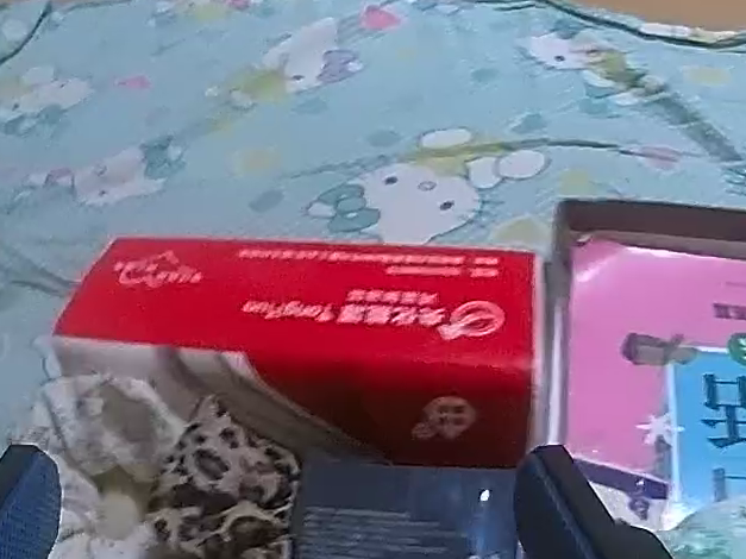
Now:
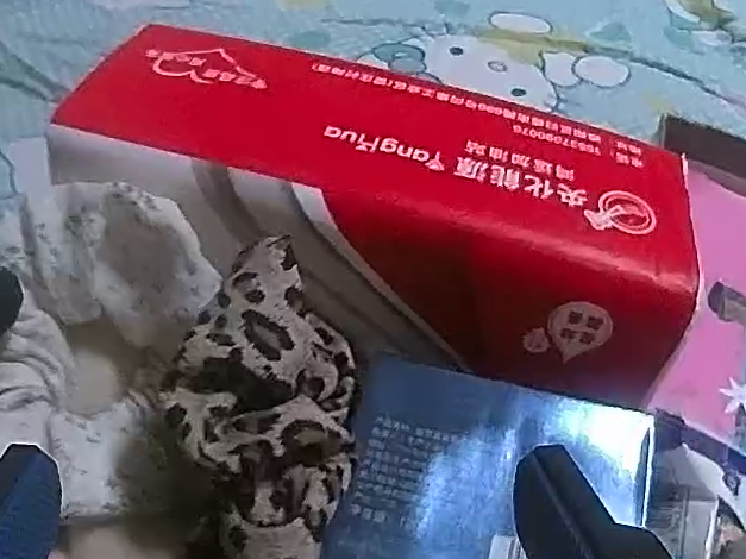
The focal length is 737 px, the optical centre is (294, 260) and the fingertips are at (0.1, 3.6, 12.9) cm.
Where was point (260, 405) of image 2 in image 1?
[215, 511]
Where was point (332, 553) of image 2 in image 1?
out of view
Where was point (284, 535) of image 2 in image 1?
out of view
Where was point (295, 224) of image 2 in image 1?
[229, 380]
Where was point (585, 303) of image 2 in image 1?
[448, 397]
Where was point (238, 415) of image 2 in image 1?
[202, 520]
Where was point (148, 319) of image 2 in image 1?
[146, 463]
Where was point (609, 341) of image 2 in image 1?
[477, 421]
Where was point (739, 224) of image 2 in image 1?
[647, 275]
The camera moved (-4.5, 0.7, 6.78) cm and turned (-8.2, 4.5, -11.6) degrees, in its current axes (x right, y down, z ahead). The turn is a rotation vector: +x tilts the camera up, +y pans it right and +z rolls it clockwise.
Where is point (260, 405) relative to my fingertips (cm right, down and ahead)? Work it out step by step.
Match in image 1: (215, 511)
Lens distortion: small
Corrected for the turn = (215, 511) rotated by (8.2, -4.5, 11.6) degrees = (122, 375)
Parallax in x = 122 - 260 = -138 px
Pixels from centre = 122 - 294 = -172 px
Depth = (focal length * move right - pixels from centre * move ahead) / parallax = (737 * (-4.5) - (-172) * 6.78) / (-138) = (-3316.5 - (-1166.16)) / (-138) = -2150.34 / (-138) = 15.6 cm
Right of the camera = (x - centre x) * depth / focal length = (260 - 294) * 15.6 / 737 = -0.7 cm
Down from the camera = (y - centre y) * depth / focal length = (405 - 260) * 15.6 / 737 = 3.1 cm
From the fingertips = (right, down, depth) - fingertips = (-0.7, 3.1, 15.6) - (0.1, 3.6, 12.9) = (-0.8, -0.5, 2.7) cm
Between the fingers? no
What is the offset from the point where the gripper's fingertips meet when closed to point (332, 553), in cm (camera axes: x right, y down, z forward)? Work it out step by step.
Match in image 1: out of view, so can't triangulate
Depth by eye ~ 14.7 cm
Right of the camera ~ 0.8 cm
Down from the camera ~ 6.2 cm
From the fingertips = (right, down, depth) - fingertips = (0.8, 6.2, 14.7) - (0.1, 3.6, 12.9) = (0.7, 2.6, 1.8) cm
Between the fingers? no
